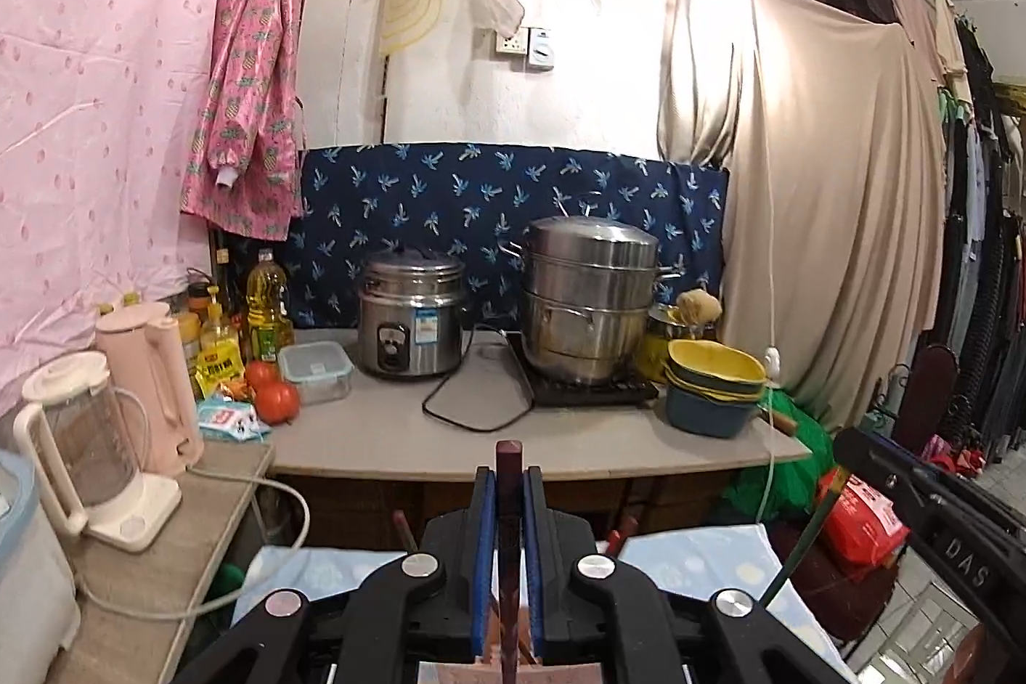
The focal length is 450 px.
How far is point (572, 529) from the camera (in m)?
0.094
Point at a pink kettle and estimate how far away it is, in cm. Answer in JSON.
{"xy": [148, 385], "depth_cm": 47.2}
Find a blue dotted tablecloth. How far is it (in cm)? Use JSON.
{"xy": [696, 559], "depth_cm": 56.7}
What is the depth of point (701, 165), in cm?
112.6
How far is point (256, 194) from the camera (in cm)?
93.6
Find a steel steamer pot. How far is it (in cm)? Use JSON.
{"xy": [591, 298], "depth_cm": 84.0}
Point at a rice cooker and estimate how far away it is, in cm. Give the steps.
Pixel: (412, 316)
Edges: (359, 314), (460, 318)
Apparent span = √((460 - 359)² + (318 - 314)²) = 101 px
Physical span ≈ 22.0 cm
Depth = focal length × physical span / apparent span = 450 × 22.0 / 101 = 98.0 cm
